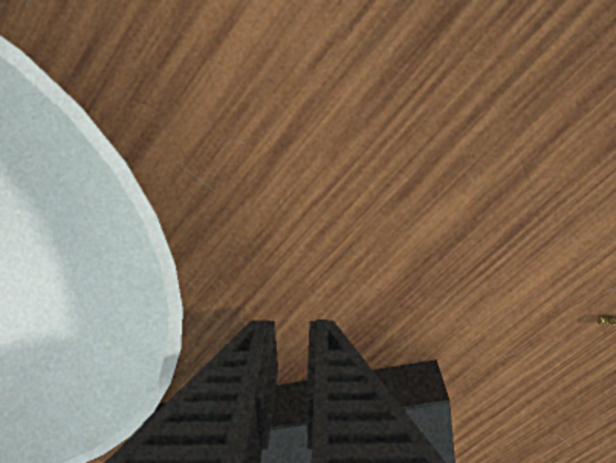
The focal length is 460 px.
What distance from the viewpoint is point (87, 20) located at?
0.102 meters

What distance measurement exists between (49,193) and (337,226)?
0.072 meters

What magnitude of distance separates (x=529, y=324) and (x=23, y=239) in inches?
5.68

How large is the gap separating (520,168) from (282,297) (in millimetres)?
73

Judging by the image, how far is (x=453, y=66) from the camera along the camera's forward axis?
0.340 ft

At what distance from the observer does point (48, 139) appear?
0.106 meters

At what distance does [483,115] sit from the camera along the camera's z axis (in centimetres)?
10.8

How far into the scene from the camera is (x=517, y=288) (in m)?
0.130

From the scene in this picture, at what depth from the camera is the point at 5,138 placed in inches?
4.32

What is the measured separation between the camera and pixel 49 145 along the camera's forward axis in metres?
0.107

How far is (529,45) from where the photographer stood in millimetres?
101

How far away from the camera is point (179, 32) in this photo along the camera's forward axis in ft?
0.336

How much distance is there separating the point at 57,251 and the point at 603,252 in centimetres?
14.9

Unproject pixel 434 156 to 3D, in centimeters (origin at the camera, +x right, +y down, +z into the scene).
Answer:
(3.2, -1.9, 11.3)

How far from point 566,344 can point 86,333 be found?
0.474 ft

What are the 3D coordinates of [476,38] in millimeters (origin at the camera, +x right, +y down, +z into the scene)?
(38, -43, 101)

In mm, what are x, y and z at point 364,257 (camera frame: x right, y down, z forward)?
(16, 7, 126)
